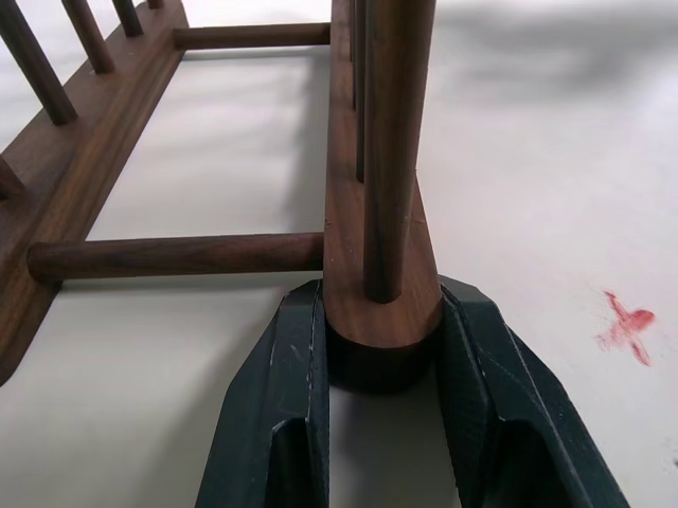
Tell which is farther away: point (397,362) or point (143,77).
point (143,77)
From the camera, how far is point (522,260)?
110 millimetres
How far into the scene is point (132,491), counting from the camera?
76 millimetres
What is the distance between the camera and point (92,466)?
79 millimetres
Is point (388,354) at less than 100 millimetres from the camera?
yes
Check whether the distance from the camera to point (551,402) is below 43 millimetres.
no
